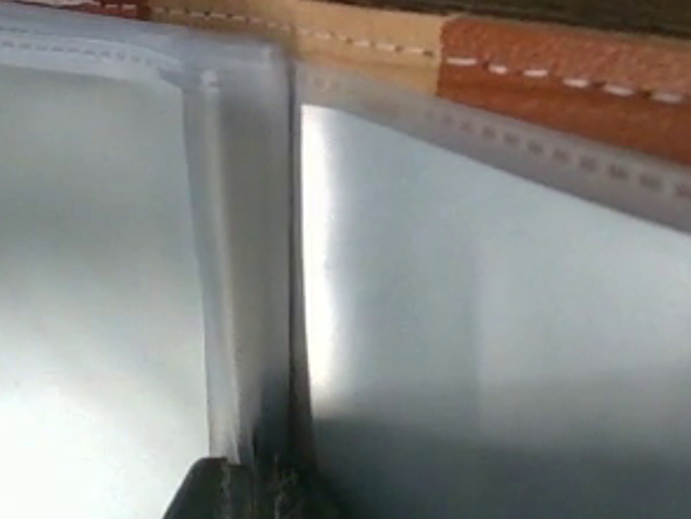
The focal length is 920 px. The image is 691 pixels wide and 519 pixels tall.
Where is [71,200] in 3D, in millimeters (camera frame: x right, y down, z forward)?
(-28, -6, 93)

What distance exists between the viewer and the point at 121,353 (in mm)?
95

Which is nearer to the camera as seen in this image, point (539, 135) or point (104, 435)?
point (539, 135)

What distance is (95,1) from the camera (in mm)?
100

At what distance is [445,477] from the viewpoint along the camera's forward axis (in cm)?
8.0

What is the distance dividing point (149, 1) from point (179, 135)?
22mm

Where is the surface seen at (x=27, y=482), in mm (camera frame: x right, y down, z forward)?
(-38, 27, 108)

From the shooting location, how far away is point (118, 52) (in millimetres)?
85

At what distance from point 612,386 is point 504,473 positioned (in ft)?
0.040

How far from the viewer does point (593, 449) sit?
0.234 ft

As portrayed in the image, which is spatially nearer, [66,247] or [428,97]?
[428,97]

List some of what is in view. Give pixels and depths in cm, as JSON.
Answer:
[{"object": "reddish-brown leather card holder", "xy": [666, 69], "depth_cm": 6.4}]

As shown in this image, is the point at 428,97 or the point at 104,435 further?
the point at 104,435

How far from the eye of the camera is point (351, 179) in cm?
7.8

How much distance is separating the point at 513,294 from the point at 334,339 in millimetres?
18

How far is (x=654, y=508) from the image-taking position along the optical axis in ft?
0.230

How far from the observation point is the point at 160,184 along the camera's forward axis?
86mm
